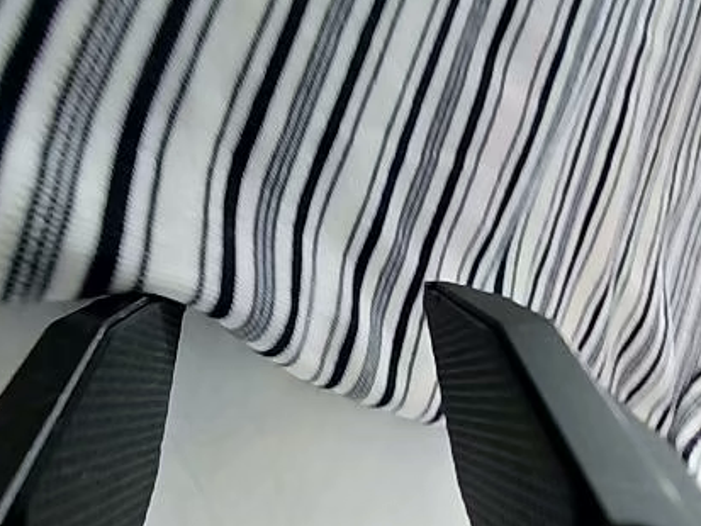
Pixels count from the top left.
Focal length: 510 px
Q: Which is nearest the camera out of the spot at pixel (94, 85) and the spot at pixel (243, 520)? Return JSON.
A: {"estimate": "spot at pixel (94, 85)"}
Q: What is the distance between the camera and the spot at pixel (401, 175)? Report lengths in centimetres. Roughly is fine. Return JSON.
A: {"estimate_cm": 13}
Q: Which lies at a shorter distance from the camera: the spot at pixel (158, 396) or the spot at pixel (543, 99)? Return JSON.
A: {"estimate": "spot at pixel (158, 396)"}
Q: How far does the camera sit from the spot at pixel (584, 197)? Report lengths in centimetres. Roughly is fine. Return JSON.
A: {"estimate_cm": 19}
Q: how far the spot at pixel (119, 150) from the spot at pixel (94, 85)
Report lengths in centimetres. Roughly is fine. Return JSON.
A: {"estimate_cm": 1}
Q: What's the distance from my viewpoint to the spot at pixel (119, 150)? Report lengths in centimetres. Roughly is fine. Return JSON.
A: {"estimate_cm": 8}
